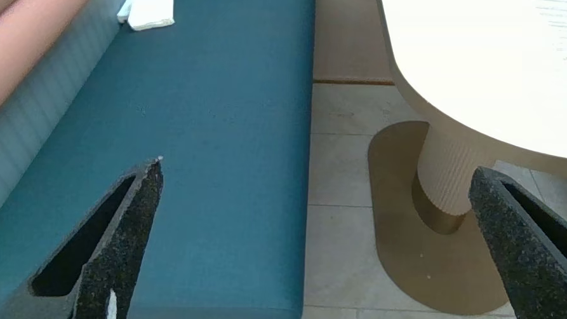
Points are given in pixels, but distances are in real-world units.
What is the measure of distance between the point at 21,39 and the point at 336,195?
0.849 m

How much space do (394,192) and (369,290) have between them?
330mm

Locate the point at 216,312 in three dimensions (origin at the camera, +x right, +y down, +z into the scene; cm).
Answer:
(-9.0, 20.5, 54.1)

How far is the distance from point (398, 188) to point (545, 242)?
46.05 inches

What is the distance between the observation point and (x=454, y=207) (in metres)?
1.032

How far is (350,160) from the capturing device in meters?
1.323

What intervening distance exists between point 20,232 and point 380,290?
77.6 cm

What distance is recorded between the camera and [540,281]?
9.2 centimetres

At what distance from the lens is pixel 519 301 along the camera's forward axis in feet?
0.329

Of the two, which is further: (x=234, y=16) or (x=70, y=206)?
(x=234, y=16)

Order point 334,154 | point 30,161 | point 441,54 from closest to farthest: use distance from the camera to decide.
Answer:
point 441,54 < point 30,161 < point 334,154

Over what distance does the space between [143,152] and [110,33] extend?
485 millimetres

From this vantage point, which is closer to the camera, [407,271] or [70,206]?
[70,206]

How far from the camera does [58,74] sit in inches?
33.74

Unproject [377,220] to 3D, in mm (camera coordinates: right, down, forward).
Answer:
(261, 170, 1145)

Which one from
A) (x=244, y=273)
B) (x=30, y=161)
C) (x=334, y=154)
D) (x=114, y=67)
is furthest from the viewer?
(x=334, y=154)

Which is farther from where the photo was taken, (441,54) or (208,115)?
(208,115)

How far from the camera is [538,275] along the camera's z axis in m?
0.093

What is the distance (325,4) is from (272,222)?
101.0 centimetres

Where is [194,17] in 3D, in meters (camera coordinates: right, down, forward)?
(-0.235, -0.374, 1.118)

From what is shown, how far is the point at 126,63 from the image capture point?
0.974 m

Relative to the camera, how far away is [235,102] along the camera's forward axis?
848mm

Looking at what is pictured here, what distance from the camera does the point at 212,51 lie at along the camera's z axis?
3.259 feet
